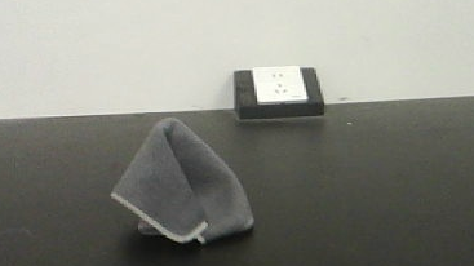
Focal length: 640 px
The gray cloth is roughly 12.0 centimetres across.
